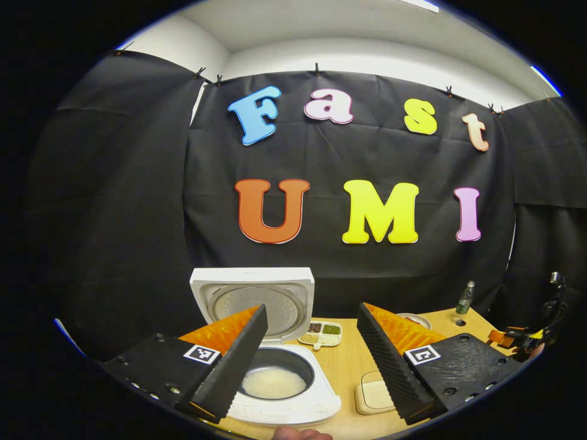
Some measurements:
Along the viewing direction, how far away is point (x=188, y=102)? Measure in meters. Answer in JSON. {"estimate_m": 0.695}
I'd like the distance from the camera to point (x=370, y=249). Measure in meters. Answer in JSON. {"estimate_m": 0.787}
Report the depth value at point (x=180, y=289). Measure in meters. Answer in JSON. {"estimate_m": 0.751}
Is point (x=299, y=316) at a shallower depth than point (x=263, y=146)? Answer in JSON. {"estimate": true}
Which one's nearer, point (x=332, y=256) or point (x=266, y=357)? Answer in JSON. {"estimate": "point (x=266, y=357)"}
